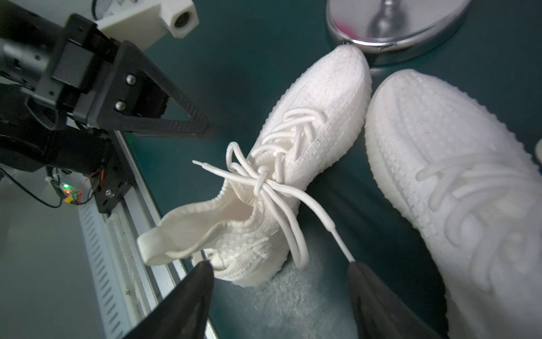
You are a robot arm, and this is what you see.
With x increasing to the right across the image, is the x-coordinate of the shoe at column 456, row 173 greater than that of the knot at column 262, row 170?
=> yes
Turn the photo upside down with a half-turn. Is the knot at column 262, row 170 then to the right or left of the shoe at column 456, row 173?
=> right
